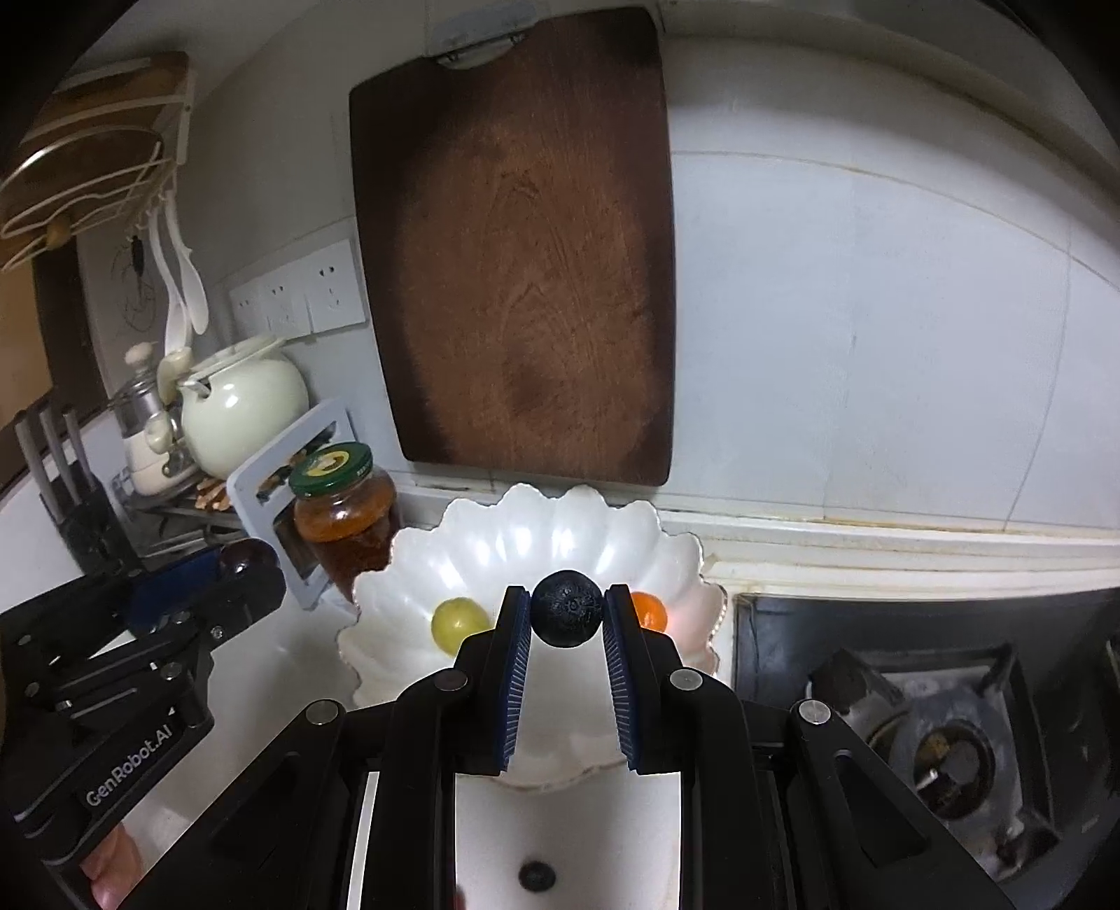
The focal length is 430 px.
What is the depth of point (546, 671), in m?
0.307
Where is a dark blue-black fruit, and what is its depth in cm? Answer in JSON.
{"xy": [565, 607], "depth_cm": 11.6}
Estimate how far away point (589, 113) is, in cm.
21.2
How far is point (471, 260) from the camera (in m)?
0.295
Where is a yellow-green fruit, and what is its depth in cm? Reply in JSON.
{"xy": [456, 617], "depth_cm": 30.8}
